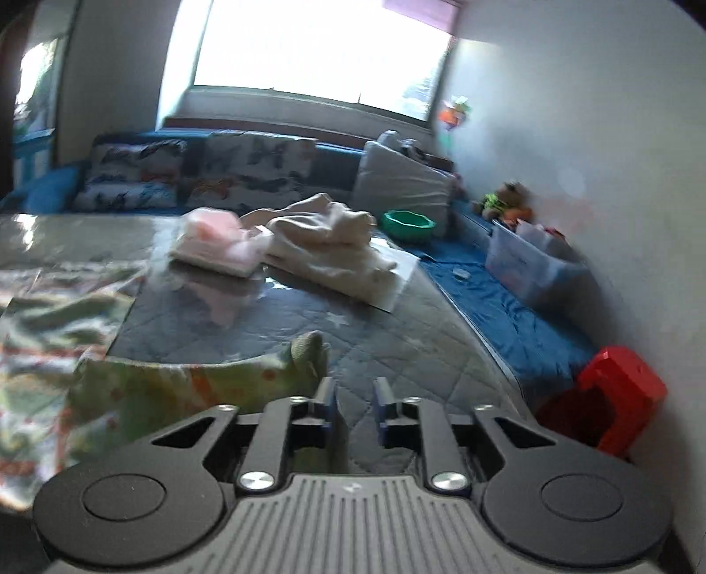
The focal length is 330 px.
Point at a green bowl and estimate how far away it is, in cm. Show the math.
Pixel: (403, 226)
Edges: (382, 219), (431, 233)
Apparent size = sqrt((431 - 382)^2 + (233 - 219)^2) = 51 px
True size ≈ 26.5 cm
Distance from the camera = focal length * true size / apparent size = 330 * 26.5 / 51 = 171.5 cm
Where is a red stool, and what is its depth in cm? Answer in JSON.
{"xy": [618, 393], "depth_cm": 77.2}
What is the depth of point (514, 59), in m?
1.54
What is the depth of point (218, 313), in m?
0.33
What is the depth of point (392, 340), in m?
0.36
